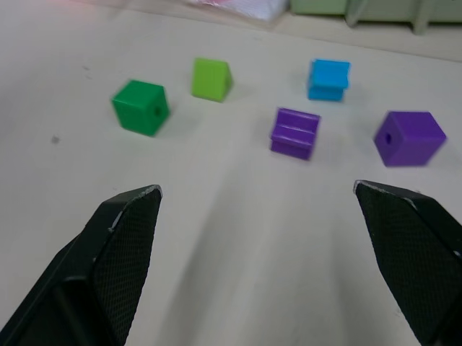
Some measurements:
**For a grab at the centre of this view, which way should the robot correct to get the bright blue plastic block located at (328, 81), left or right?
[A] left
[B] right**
B

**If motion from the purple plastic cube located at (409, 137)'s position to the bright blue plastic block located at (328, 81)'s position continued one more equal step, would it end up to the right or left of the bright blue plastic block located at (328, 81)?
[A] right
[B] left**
B

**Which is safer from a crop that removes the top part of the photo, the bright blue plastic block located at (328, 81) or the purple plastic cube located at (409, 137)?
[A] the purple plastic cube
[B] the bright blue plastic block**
A

